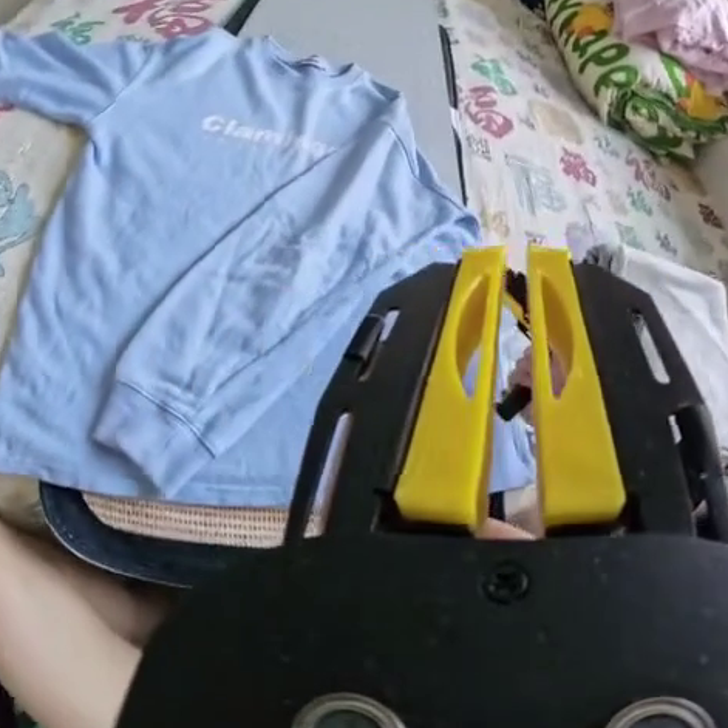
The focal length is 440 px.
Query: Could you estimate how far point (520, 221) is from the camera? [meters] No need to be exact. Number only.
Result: 1.25
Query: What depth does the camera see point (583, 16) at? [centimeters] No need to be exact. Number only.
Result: 177
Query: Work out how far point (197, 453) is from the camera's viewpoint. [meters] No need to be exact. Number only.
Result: 0.75
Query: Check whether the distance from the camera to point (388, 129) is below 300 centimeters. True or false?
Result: True.
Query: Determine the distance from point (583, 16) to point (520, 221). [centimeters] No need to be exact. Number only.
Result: 185
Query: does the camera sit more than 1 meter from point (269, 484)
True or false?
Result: False.
